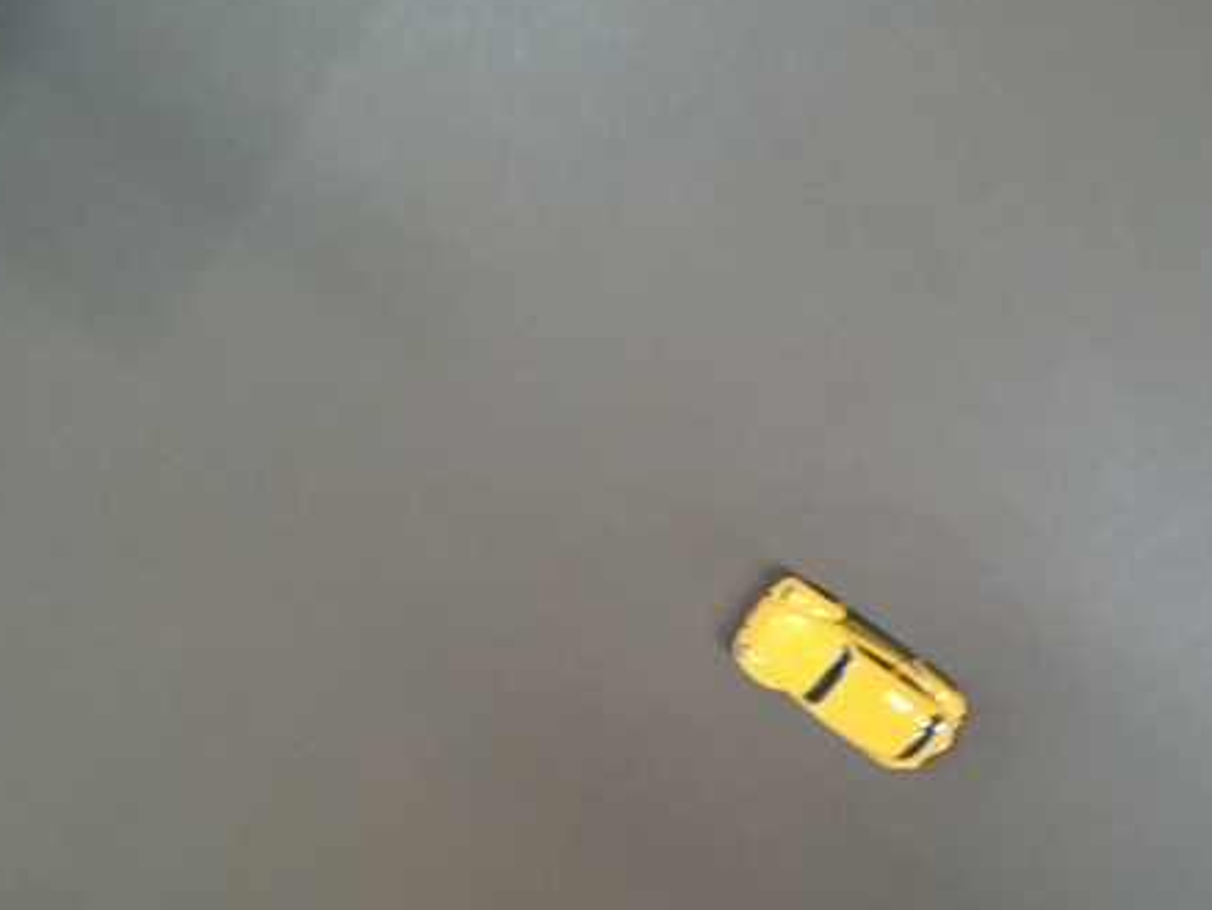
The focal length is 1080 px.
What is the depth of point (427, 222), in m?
0.42
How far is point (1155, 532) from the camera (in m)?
0.47
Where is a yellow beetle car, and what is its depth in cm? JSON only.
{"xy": [803, 645], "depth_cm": 45.3}
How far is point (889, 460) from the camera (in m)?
0.46
